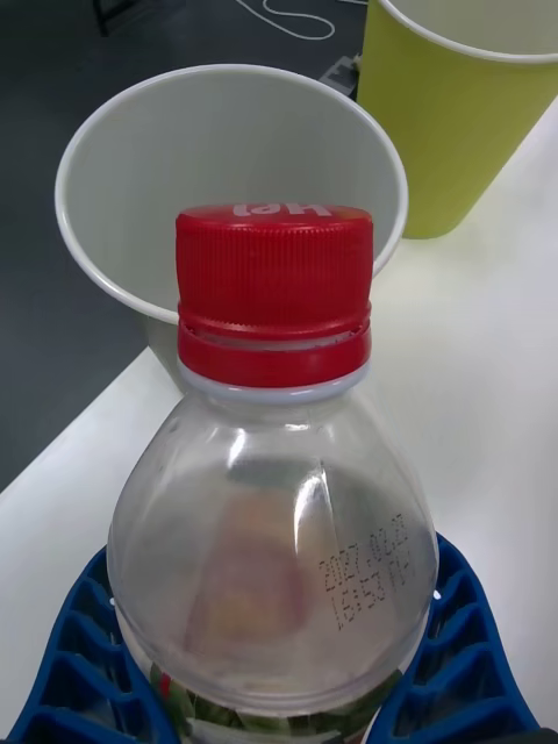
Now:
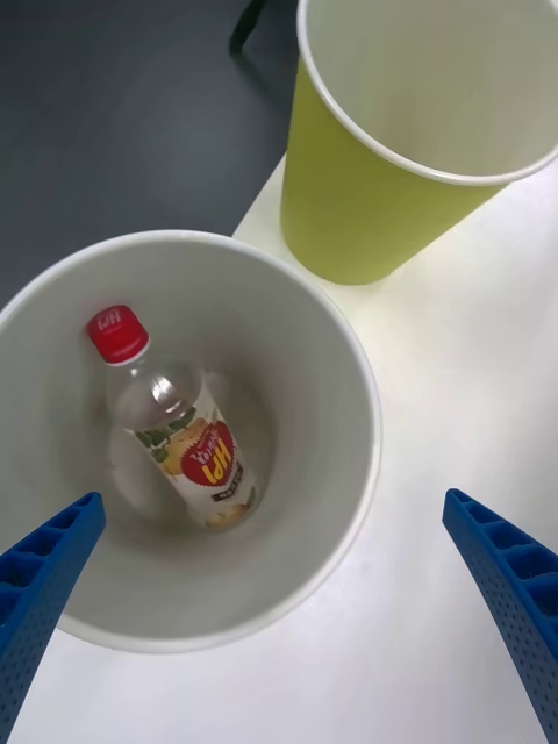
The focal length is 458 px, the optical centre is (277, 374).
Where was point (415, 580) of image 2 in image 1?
[454, 509]
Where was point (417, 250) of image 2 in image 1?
[470, 186]
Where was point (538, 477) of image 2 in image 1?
out of view
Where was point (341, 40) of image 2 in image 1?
[407, 7]
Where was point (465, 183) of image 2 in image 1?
[502, 59]
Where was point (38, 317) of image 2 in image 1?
[137, 114]
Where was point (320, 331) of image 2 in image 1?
[360, 154]
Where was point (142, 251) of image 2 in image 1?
[222, 80]
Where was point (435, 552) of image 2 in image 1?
[479, 485]
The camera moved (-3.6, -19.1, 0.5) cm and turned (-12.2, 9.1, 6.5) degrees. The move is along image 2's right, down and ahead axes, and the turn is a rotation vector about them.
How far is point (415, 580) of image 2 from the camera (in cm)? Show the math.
Match in image 1: (454, 509)
Lens distortion: small
With the camera's turn undone = (454, 509) rotated by (12.2, -9.1, -6.5) degrees = (378, 389)
Shift in y = 389 - 580 = -191 px
Pixels from centre = 389 - 374 = 15 px
Depth = (focal length × move down - pixels from centre × move ahead) / shift = (458 × (-19.1) - 15 × 0.5) / (-191) = (-8747.8 - 7.5) / (-191) = -8755.3 / (-191) = 45.8 cm
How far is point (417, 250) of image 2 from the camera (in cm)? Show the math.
Match in image 1: (470, 186)
Lens distortion: small
With the camera's turn undone = (470, 186) rotated by (12.2, -9.1, -6.5) degrees = (378, 54)
Shift in y = 54 - 250 = -196 px
Pixels from centre = 54 - 374 = -320 px
Depth = (focal length × move down - pixels from centre × move ahead) / shift = (458 × (-19.1) - (-320) × 0.5) / (-196) = (-8747.8 - (-160)) / (-196) = -8587.8 / (-196) = 43.8 cm
